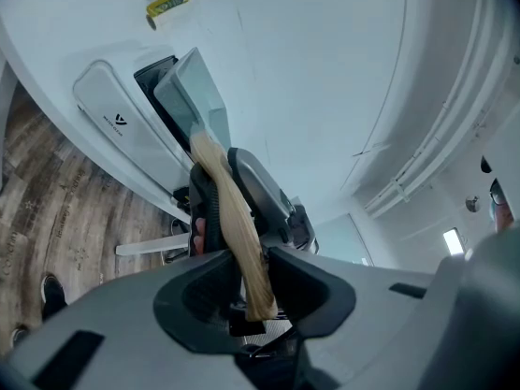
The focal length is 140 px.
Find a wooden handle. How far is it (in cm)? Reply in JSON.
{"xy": [240, 235], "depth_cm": 9.1}
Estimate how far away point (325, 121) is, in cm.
92.5
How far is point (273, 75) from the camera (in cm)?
62.3
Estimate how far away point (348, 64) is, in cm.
59.2
